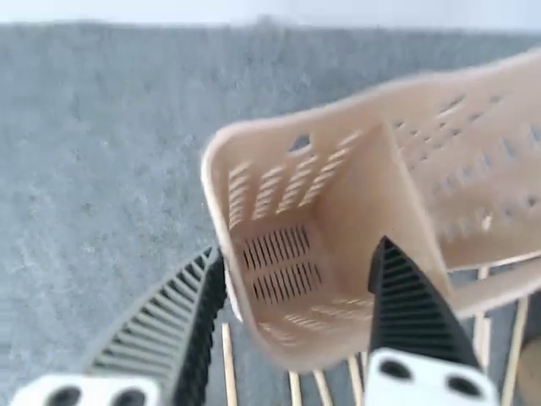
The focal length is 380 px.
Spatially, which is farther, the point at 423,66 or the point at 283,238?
the point at 423,66

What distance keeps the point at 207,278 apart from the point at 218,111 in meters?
0.211

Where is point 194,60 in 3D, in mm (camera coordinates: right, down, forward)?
(-61, -117, 309)

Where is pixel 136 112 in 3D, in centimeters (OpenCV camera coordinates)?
(-10.3, -7.2, 29.5)

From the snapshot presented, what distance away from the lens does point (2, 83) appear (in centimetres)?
29.5

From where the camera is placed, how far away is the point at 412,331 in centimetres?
8.9

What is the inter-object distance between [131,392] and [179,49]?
0.959 feet

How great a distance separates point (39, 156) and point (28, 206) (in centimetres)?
3.9

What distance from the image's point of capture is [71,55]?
305 millimetres

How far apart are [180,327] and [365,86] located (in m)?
0.270

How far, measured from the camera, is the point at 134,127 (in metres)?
0.291

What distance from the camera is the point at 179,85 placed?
0.992 feet

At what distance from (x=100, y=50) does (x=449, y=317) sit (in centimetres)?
31.8

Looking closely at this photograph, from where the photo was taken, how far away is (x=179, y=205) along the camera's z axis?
0.277 m

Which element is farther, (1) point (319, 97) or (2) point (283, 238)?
(1) point (319, 97)

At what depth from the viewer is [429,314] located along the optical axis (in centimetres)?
9.4

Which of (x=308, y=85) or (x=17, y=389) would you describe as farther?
(x=308, y=85)

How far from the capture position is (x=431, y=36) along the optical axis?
12.82 inches

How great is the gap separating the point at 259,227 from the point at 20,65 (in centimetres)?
23.1

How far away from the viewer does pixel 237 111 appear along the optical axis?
299 millimetres

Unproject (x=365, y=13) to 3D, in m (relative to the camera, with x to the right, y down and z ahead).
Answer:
(0.078, -0.155, 0.310)
